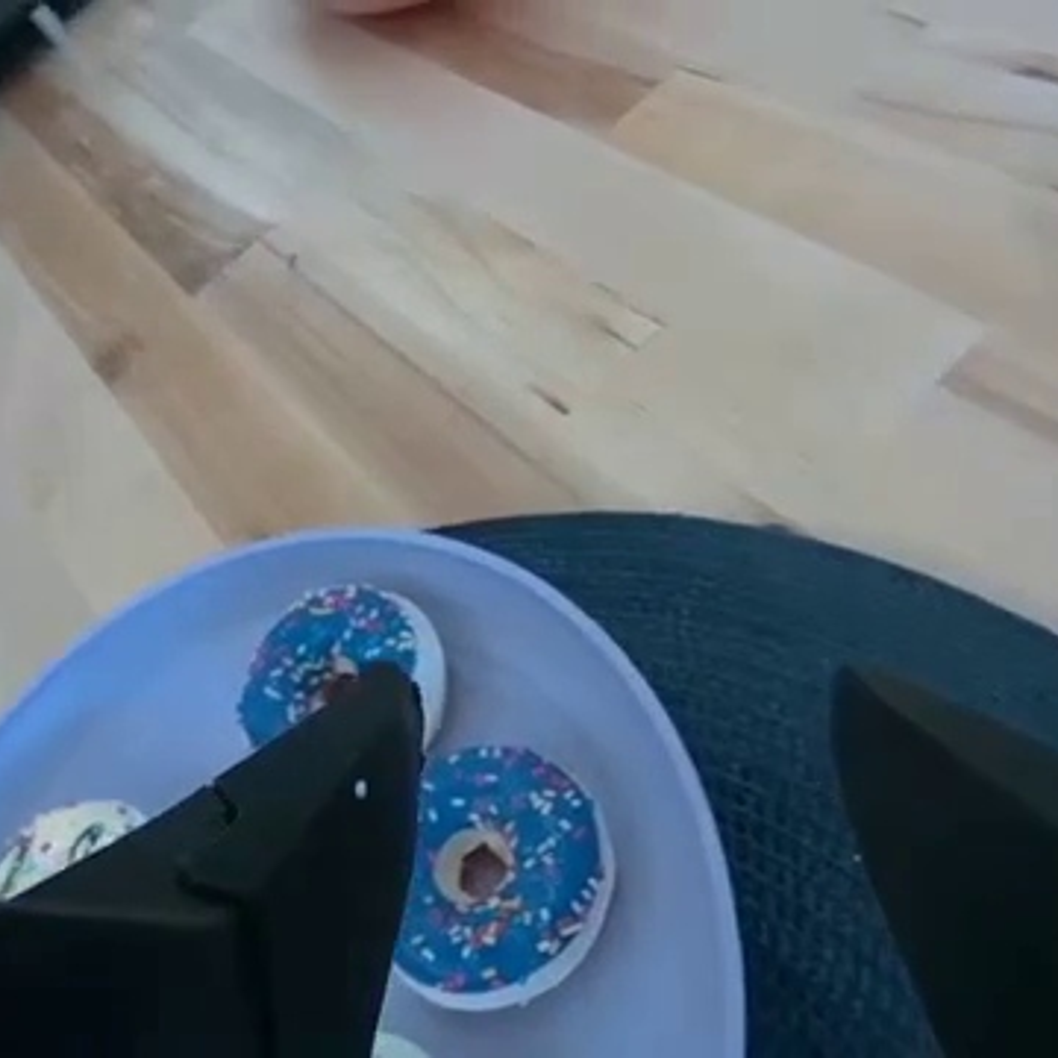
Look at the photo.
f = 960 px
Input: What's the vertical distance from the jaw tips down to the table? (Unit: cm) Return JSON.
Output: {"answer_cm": 9}
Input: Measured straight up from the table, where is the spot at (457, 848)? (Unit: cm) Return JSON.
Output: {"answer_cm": 2}
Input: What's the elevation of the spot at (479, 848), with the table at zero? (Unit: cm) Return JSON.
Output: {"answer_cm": 2}
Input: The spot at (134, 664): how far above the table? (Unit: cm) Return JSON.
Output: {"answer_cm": 2}
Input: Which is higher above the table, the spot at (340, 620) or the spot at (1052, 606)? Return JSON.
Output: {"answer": "spot at (340, 620)"}
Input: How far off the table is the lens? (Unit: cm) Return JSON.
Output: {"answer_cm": 19}
